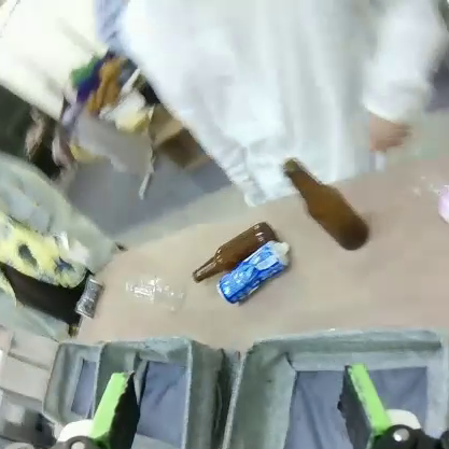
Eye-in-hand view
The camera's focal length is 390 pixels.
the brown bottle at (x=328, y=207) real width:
53 millimetres
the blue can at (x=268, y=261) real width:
52 millimetres
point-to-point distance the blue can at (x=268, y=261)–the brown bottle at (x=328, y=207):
163 millimetres
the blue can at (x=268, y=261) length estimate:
145 millimetres
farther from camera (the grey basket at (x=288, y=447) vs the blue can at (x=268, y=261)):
the blue can
